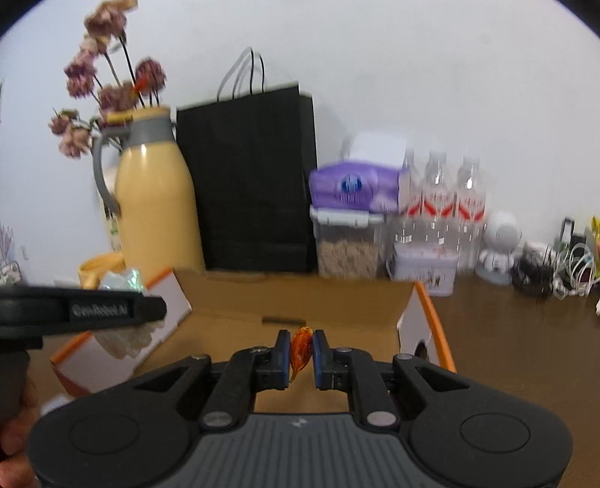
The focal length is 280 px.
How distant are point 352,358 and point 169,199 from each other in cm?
36.4

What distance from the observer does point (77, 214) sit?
28.72 inches

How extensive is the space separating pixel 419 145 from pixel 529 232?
308mm

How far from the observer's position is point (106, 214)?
1.477 feet

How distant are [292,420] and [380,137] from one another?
458 millimetres

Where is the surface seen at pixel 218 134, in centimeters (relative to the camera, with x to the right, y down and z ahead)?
(-14.3, -23.7, 42.8)

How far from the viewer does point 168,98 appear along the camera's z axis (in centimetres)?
51.0

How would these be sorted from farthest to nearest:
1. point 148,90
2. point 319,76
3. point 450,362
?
point 319,76 > point 148,90 > point 450,362

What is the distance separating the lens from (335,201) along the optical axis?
1.305 ft

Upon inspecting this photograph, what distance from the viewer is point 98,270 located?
36.1cm

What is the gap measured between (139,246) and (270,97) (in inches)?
11.93

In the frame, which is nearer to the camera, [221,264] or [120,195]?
[120,195]

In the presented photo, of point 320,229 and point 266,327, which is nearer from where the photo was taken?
point 266,327

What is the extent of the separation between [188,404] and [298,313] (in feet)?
0.939

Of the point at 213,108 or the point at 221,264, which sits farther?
the point at 221,264

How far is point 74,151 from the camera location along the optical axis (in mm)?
372

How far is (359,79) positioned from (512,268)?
0.474m

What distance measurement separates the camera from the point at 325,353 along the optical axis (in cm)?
10.8

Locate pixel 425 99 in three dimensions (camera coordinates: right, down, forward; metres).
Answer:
(0.230, -0.317, 0.407)

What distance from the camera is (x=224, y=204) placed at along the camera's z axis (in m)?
0.473

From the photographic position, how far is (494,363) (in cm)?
25.3

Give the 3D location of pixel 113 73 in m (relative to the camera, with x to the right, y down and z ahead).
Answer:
(-0.496, -0.523, 0.469)

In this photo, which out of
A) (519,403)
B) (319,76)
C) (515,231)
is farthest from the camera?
(319,76)
